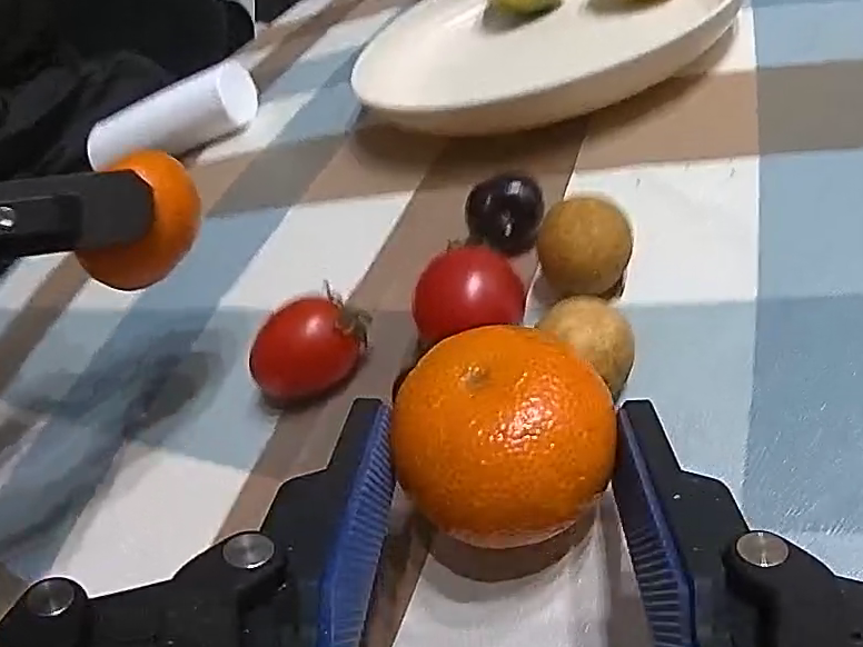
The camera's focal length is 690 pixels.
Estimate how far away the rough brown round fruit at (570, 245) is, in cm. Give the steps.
Actual size ~ 2.5 cm
Edges: (536, 245), (632, 245)
Apparent size = 632 - 536 = 96 px
Depth = focal length * actual size / apparent size = 690 * 2.5 / 96 = 18.0 cm
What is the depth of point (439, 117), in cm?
25.9
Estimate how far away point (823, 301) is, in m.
0.158
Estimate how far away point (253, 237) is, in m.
0.290
